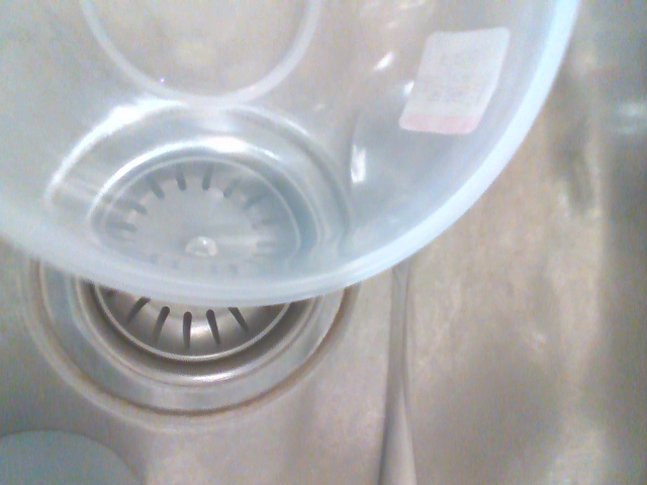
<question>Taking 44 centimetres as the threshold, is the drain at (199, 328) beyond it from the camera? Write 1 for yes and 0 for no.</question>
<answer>0</answer>
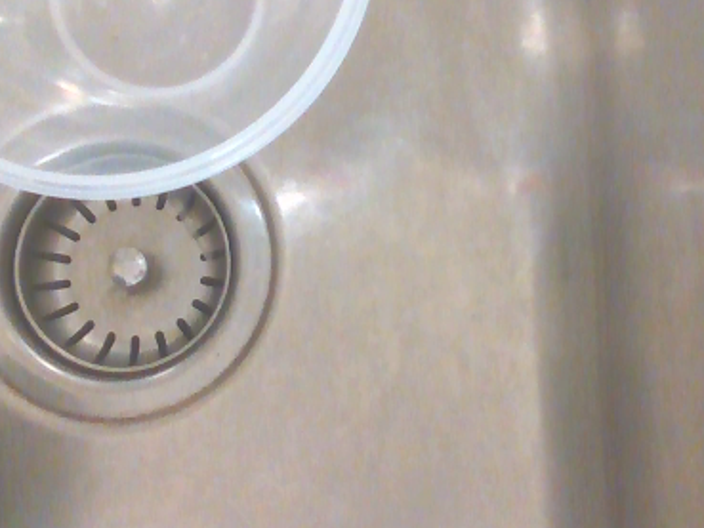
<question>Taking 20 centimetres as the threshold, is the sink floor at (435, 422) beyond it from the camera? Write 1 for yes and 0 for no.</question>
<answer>1</answer>
